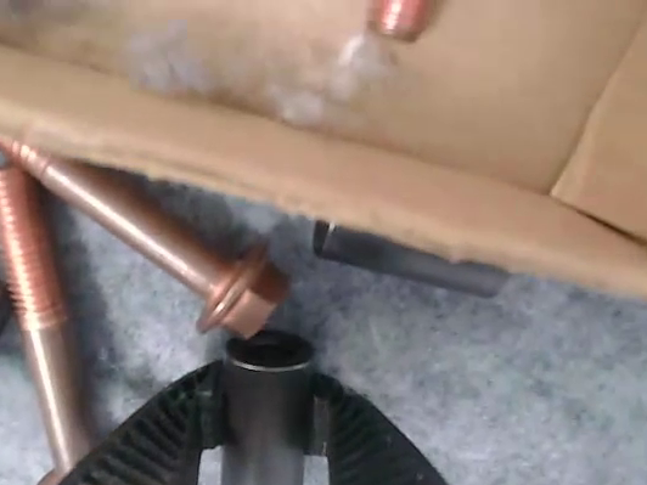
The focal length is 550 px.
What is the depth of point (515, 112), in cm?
9.6
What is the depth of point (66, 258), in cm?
10.4
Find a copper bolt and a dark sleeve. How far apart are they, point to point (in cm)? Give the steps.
Copper bolt: at (128, 224), depth ≈ 9.2 cm
Dark sleeve: at (263, 439), depth ≈ 10.8 cm
Offset in the image plane ≈ 4.6 cm
Depth offset = 10.8 − 9.2 = 1.6 cm
Total distance = √(offset in the image plane² + depth offset²) = √(4.6² + 1.6²) = 4.9 cm
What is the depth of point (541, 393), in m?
0.114
